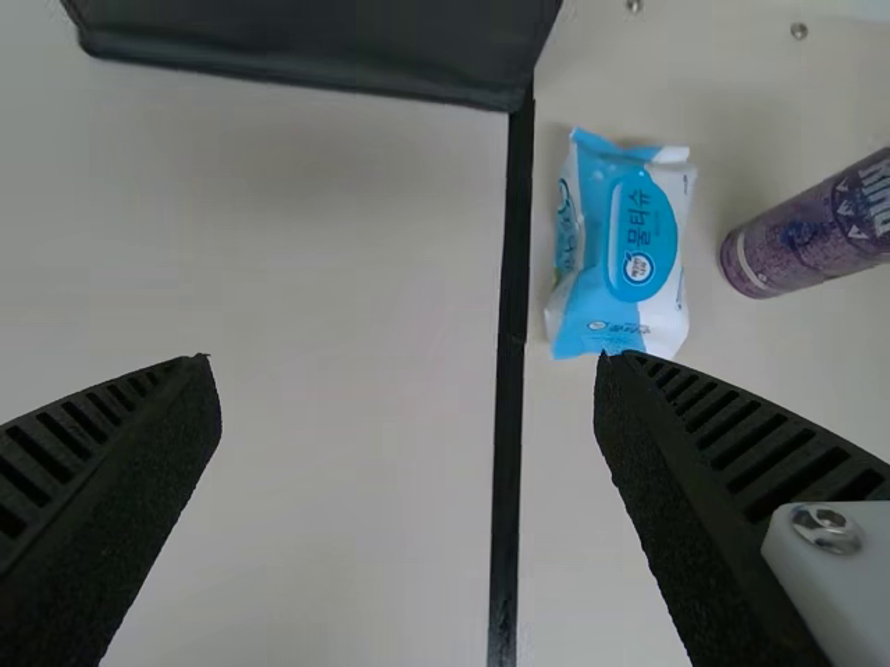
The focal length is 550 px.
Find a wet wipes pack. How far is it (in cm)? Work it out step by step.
Pixel: (616, 302)
Edge pixels: (557, 242), (679, 249)
Apparent span = sqrt((679 - 557)^2 + (249 - 242)^2) = 122 px
Real span ≈ 7.6 cm
Distance = focal length * real span / apparent span = 550 * 7.6 / 122 = 34.3 cm
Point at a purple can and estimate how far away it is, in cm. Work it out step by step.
Pixel: (829, 232)
Edge pixels: (798, 195), (841, 275)
Apparent span = sqrt((841 - 798)^2 + (275 - 195)^2) = 91 px
Real span ≈ 5.3 cm
Distance = focal length * real span / apparent span = 550 * 5.3 / 91 = 32.0 cm
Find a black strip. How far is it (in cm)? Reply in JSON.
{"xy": [520, 139], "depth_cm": 38.8}
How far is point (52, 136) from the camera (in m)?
0.344
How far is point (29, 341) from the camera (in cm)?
32.3
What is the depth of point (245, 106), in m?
0.364
